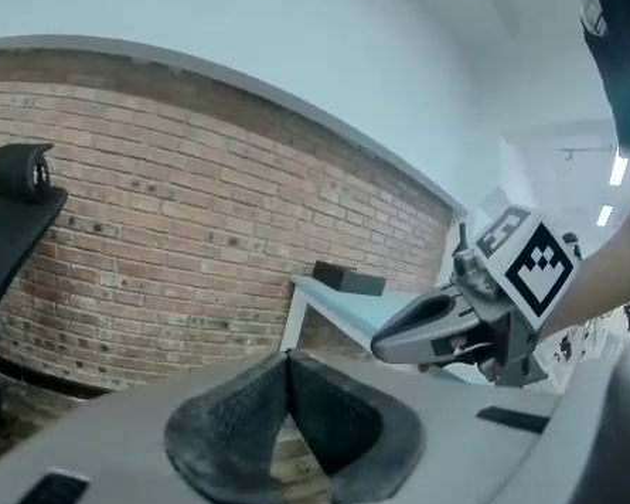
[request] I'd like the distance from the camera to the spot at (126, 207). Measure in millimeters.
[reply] The camera is 559 mm from the spot at (126, 207).
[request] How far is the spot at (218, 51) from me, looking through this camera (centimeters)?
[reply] 51.1 cm, roughly.
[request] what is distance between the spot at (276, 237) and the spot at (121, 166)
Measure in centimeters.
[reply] They're about 64.9 cm apart.
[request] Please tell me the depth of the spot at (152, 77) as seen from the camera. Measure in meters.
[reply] The camera is 0.509 m from the spot at (152, 77).
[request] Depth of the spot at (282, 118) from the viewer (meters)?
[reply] Depth: 0.794 m.
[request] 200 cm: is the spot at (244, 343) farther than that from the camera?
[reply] no
